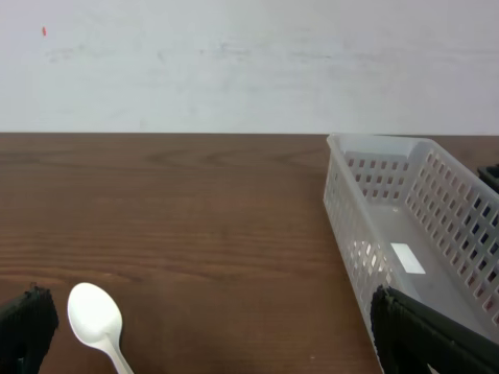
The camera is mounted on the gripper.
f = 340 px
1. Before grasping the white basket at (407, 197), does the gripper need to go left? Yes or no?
No
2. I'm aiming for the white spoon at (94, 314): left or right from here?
left
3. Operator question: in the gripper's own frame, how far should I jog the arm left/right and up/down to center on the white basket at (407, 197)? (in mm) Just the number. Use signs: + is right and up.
248, -127
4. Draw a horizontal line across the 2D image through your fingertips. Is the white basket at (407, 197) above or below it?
Above
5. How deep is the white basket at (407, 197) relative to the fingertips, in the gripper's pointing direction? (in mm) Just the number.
304
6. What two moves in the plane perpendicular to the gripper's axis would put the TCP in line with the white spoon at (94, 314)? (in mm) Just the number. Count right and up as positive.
-93, -142
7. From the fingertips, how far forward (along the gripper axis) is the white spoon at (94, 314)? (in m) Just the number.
0.130
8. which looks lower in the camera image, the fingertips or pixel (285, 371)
Pixel (285, 371)
